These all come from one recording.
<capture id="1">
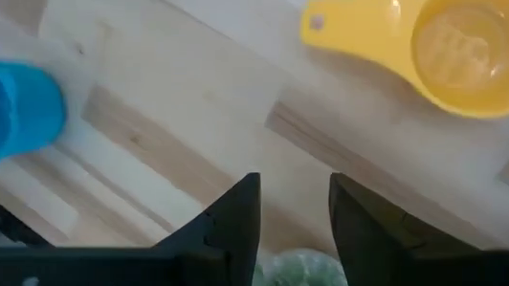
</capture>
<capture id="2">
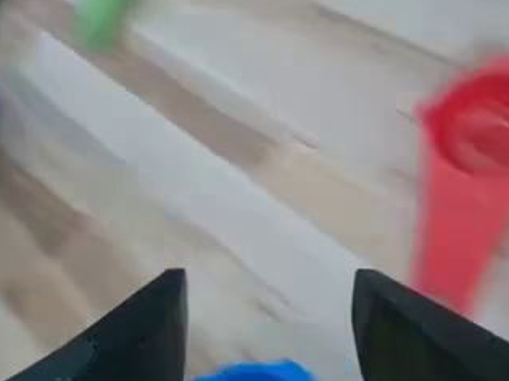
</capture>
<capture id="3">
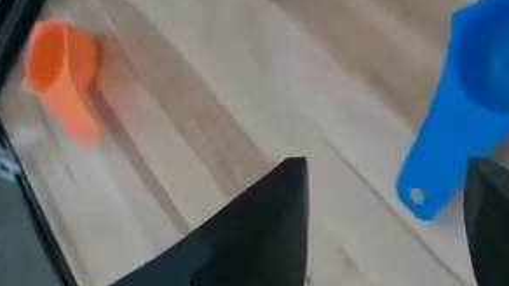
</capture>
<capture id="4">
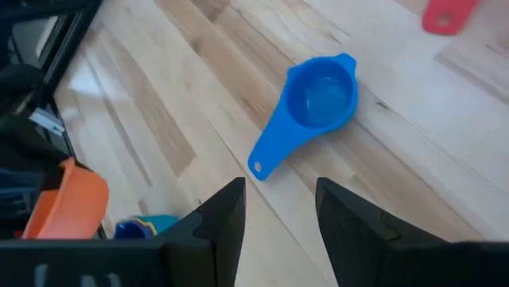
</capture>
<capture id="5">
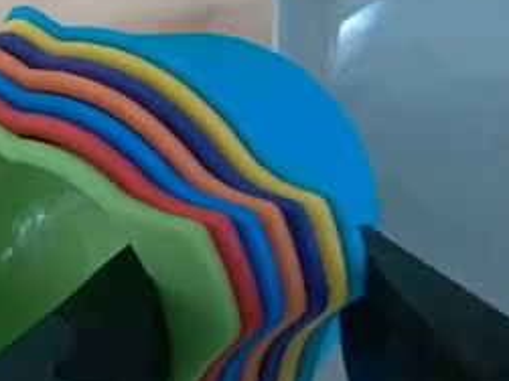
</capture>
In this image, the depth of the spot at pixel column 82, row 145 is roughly 3.8 inches.
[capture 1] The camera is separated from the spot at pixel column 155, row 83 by 10.4 inches.
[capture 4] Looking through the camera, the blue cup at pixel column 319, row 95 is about 10.0 inches away.
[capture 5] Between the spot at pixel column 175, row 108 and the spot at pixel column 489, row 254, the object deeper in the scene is the spot at pixel column 489, row 254.
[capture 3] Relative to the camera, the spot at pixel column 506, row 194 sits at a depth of 3.3 inches.
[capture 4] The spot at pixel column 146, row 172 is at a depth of 15.1 inches.
